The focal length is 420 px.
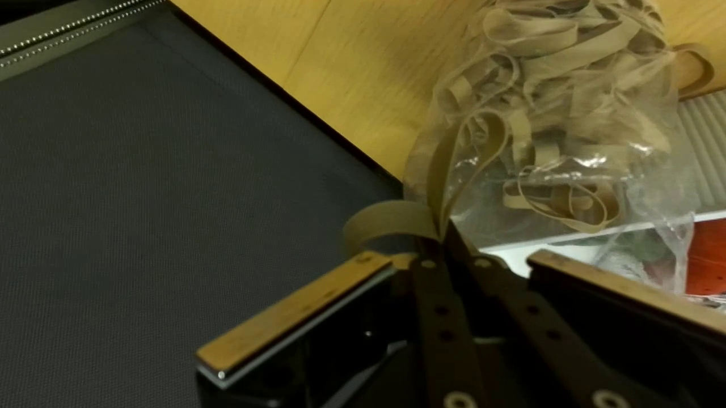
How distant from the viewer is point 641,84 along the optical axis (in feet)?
0.78

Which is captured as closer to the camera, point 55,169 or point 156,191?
point 55,169

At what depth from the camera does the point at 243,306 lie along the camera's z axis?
41.5 centimetres

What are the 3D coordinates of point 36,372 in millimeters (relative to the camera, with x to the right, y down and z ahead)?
(-239, 124, 306)

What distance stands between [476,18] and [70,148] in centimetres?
37.2

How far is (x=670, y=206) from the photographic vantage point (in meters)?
0.24

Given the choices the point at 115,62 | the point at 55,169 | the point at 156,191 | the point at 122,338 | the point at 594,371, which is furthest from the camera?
the point at 115,62

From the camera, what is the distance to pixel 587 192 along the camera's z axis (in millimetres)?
241

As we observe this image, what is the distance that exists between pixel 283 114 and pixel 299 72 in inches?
3.01

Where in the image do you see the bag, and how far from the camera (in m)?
(590, 114), 0.233 m

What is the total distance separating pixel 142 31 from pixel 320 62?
224 millimetres

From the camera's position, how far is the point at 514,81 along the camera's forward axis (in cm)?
24.3

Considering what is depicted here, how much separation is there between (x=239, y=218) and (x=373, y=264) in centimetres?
35.7

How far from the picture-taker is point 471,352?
81mm

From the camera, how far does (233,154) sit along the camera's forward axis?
485 mm

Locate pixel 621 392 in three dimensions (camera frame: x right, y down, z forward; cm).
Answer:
(4.4, 3.2, 7.0)

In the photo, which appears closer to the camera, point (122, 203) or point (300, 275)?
point (122, 203)

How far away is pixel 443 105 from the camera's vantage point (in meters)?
0.26
